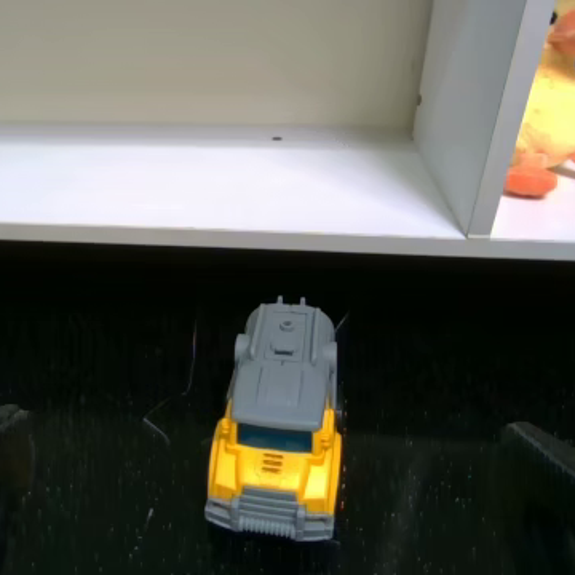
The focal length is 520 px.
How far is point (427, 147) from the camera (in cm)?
37.3
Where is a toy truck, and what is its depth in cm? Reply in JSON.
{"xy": [277, 441], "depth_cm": 22.3}
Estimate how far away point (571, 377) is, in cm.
32.5
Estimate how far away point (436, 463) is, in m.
0.274
